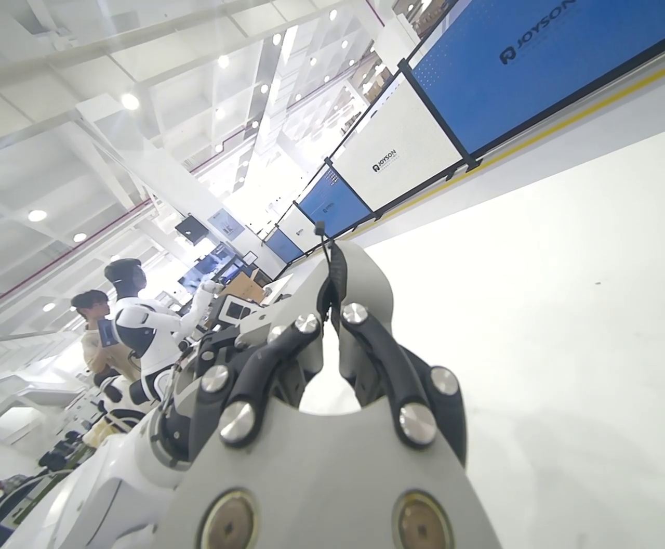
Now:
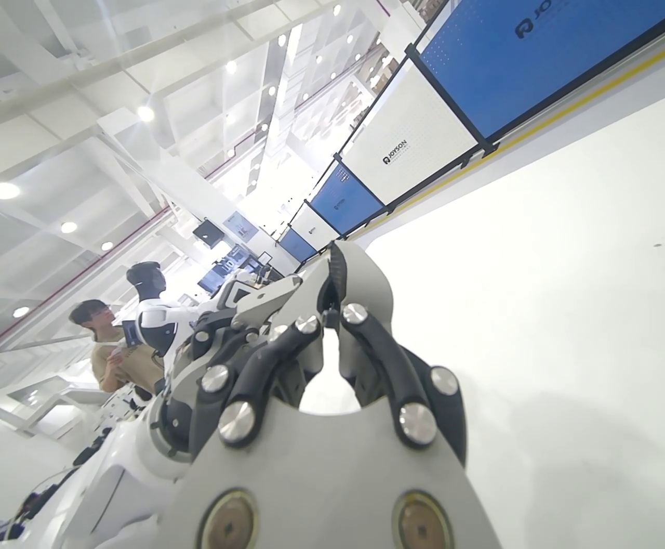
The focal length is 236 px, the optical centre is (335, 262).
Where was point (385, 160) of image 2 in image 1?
[375, 167]
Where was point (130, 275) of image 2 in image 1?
[108, 272]
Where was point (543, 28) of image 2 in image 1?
[526, 56]
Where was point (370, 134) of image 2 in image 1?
[361, 141]
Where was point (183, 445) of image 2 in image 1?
[183, 455]
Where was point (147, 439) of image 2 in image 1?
[147, 450]
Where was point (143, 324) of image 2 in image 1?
[120, 323]
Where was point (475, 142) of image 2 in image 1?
[459, 157]
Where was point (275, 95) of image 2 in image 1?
[267, 94]
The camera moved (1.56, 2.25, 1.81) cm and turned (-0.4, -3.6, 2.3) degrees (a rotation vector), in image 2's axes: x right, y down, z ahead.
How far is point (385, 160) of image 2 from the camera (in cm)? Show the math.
Match in image 1: (375, 167)
Lens distortion: small
With the camera's turn undone = (375, 167) rotated by (0.4, 3.6, -2.3) degrees = (387, 162)
Parallax in x = 387 - 385 = 2 px, too small to triangulate
Depth by eye ≈ 270.1 cm
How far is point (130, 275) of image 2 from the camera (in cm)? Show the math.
Match in image 1: (108, 272)
Lens distortion: too large to triangulate
Depth by eye ≈ 147.0 cm
